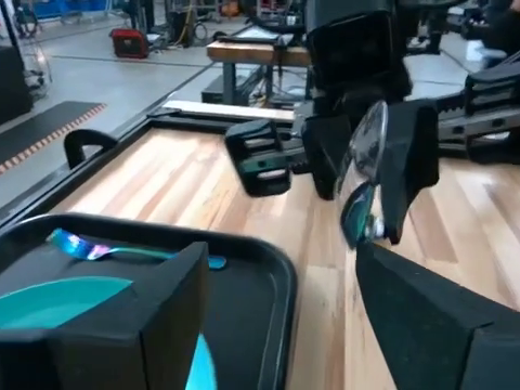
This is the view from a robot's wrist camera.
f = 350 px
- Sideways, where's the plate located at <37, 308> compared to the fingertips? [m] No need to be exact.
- 0.21 metres to the left.
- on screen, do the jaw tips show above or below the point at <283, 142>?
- Below.
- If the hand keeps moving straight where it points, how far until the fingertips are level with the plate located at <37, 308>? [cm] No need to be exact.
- 17 centimetres.
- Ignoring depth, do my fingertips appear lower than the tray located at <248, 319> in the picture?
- No.
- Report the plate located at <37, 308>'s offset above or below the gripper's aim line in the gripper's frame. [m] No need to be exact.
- 0.15 metres down.
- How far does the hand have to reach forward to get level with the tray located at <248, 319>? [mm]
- 186 millimetres.
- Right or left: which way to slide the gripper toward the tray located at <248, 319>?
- Left.
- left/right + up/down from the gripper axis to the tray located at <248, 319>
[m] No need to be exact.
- 0.02 metres to the left, 0.17 metres down.
